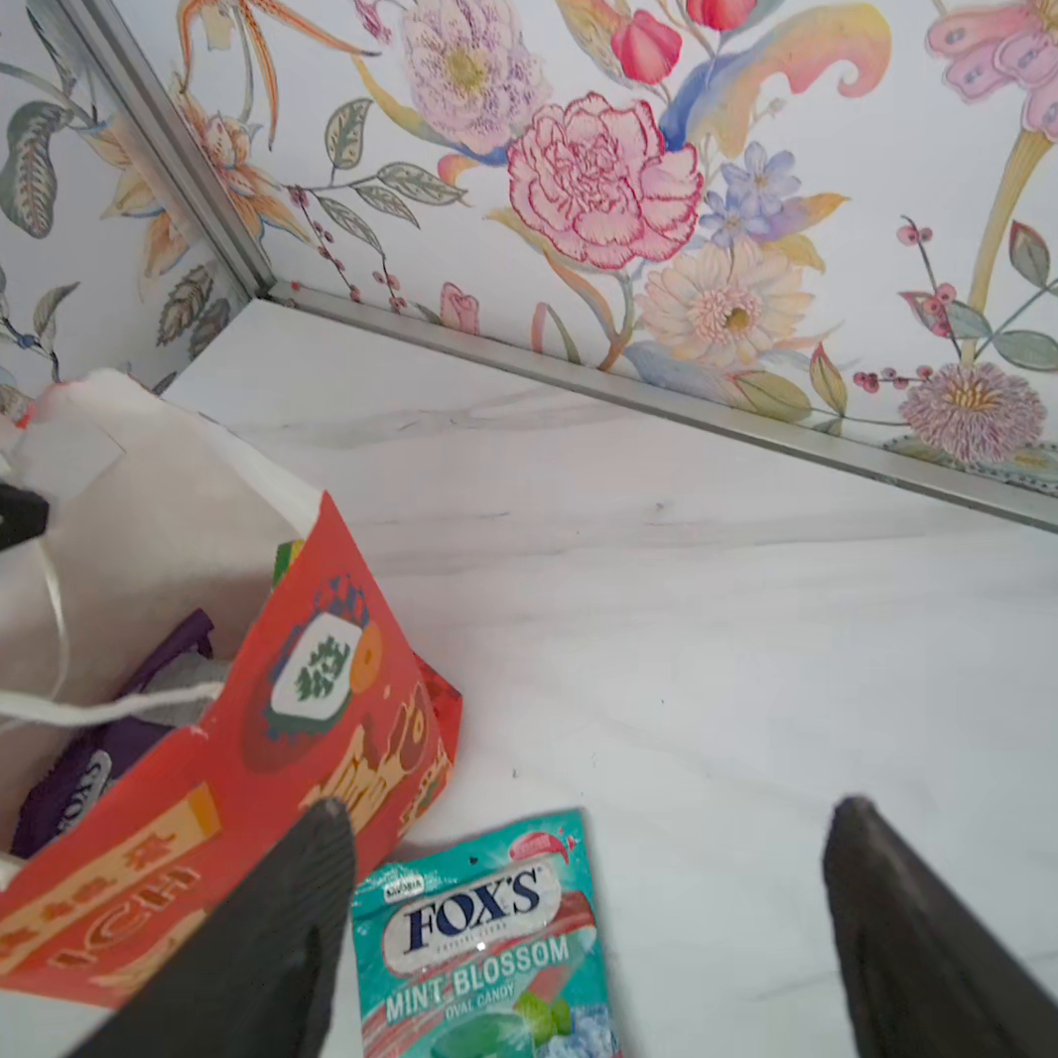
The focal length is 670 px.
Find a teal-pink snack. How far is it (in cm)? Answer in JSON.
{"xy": [479, 943], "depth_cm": 35.3}
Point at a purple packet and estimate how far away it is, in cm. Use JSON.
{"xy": [151, 676], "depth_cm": 37.2}
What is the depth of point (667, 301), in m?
0.530
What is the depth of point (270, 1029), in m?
0.076
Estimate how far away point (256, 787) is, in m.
0.224
